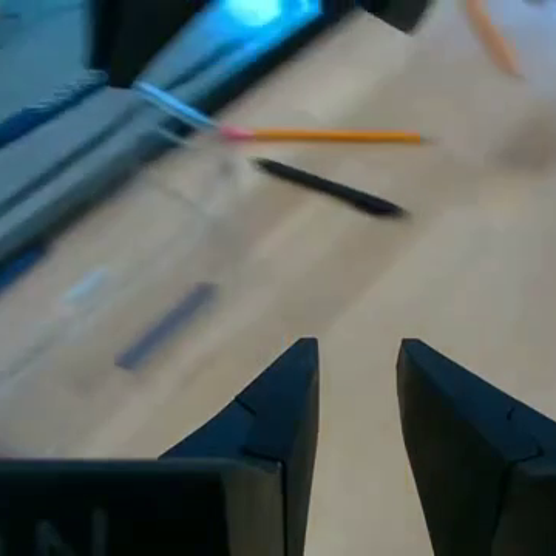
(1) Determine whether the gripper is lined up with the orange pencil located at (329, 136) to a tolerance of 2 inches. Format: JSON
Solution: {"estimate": true}
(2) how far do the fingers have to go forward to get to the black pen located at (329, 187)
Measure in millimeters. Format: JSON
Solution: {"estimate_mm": 325}
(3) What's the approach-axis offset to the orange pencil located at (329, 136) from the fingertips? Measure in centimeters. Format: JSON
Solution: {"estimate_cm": 38.1}
